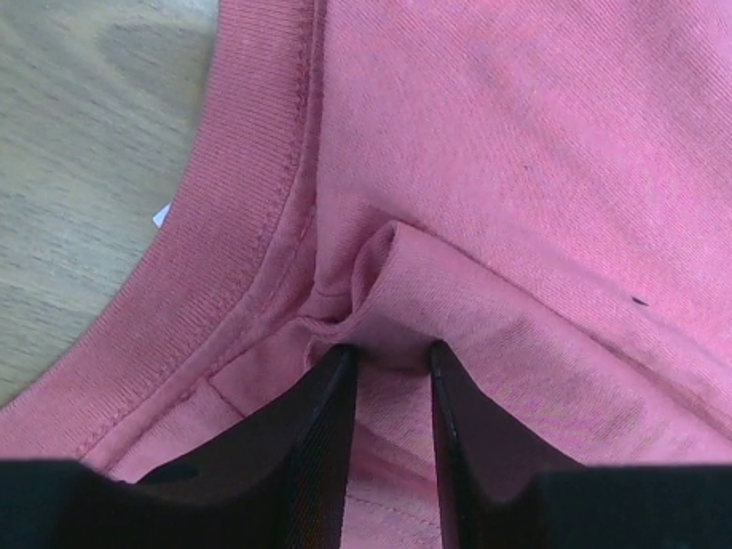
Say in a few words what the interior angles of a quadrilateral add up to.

360 degrees

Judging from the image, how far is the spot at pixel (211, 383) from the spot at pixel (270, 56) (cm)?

7.6 cm

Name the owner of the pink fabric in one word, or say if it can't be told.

Unknown

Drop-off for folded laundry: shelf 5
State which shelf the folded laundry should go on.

The folded laundry should go on shelf 5.

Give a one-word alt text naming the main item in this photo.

Shirt

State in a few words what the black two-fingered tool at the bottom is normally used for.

Gripping and holding objects

